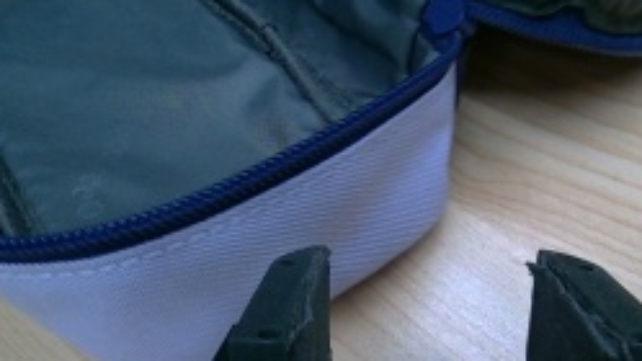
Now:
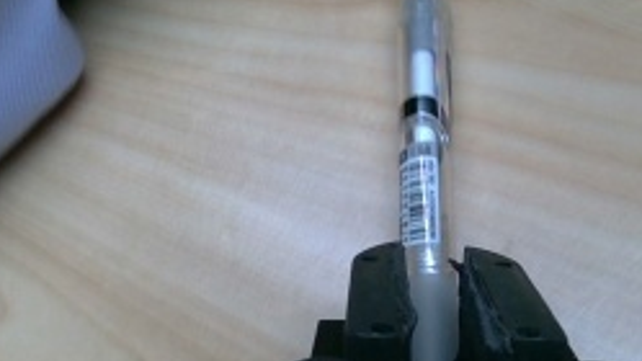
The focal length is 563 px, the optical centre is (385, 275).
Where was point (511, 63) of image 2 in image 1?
out of view
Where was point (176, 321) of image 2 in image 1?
out of view
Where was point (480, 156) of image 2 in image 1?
out of view
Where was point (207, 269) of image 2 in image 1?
out of view
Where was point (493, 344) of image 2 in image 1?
on the gripper
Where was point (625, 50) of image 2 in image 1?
out of view
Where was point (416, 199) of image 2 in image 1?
out of view
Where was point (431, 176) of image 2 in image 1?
out of view
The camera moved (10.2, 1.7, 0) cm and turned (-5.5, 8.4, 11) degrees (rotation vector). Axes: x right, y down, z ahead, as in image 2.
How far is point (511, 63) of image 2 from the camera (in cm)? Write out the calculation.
In image 1: out of view, so can't triangulate
Depth ≈ 14.7 cm
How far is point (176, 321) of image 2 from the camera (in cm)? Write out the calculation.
In image 1: out of view, so can't triangulate
Depth ≈ 11.9 cm
